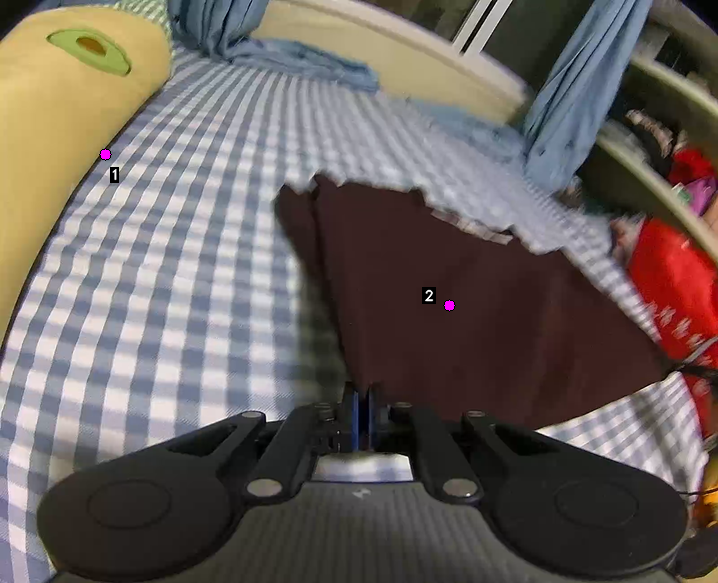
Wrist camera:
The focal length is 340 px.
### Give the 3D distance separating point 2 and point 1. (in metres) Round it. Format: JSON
{"value_m": 0.41}

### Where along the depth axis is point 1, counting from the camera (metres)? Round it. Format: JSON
{"value_m": 0.26}

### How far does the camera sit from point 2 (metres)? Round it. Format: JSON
{"value_m": 0.30}

